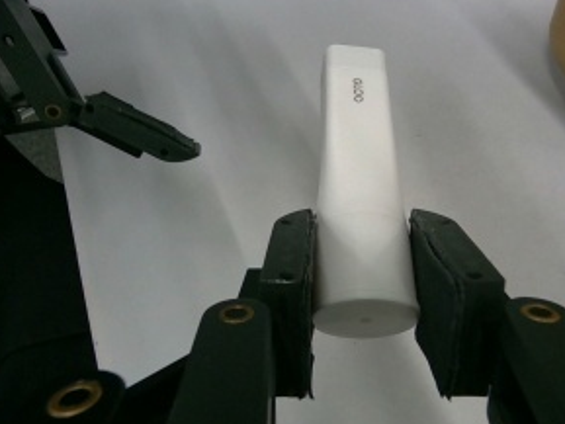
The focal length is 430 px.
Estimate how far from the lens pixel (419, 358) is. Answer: 16.0 centimeters from the camera.
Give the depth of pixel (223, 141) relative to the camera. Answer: Roughly 23.3 centimeters.
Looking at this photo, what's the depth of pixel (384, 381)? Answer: I'd estimate 16.1 centimeters.
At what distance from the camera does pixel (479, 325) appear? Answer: Around 6.8 centimeters.
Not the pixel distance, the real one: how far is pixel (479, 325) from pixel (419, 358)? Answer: I'd say 10.3 centimeters.
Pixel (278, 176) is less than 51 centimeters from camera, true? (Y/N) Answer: Y
